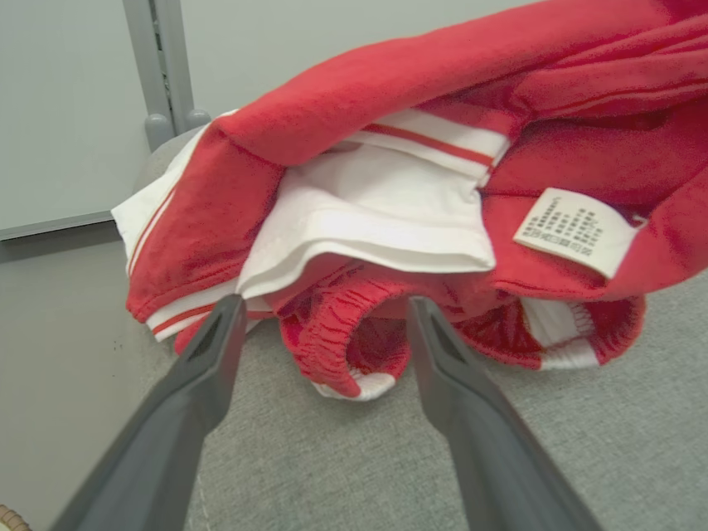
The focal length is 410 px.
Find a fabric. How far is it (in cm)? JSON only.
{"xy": [629, 79], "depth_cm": 11.8}
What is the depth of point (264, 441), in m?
0.162
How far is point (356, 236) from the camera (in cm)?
13.2
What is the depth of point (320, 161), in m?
0.161
